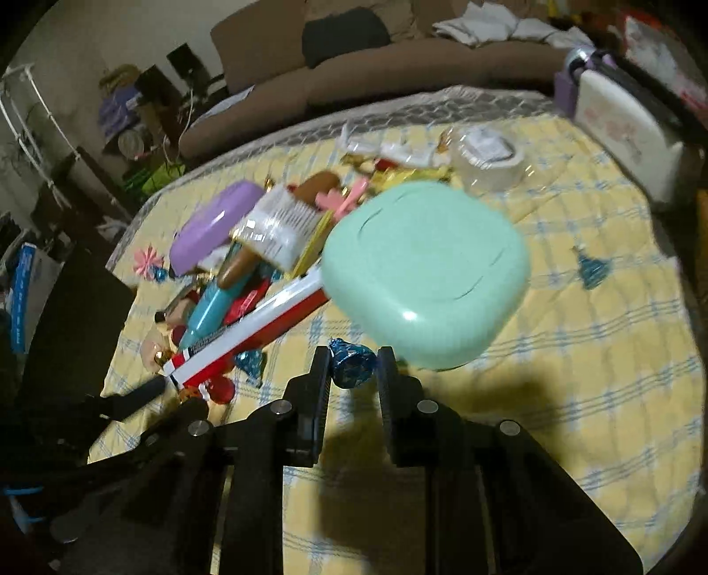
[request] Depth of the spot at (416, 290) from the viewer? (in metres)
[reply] 0.136 metres
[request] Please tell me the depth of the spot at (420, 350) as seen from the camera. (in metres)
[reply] 0.130 metres
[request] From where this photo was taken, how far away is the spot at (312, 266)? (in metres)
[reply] 0.188 metres
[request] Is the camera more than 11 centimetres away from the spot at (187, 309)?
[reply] Yes
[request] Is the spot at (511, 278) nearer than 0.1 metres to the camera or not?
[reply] No
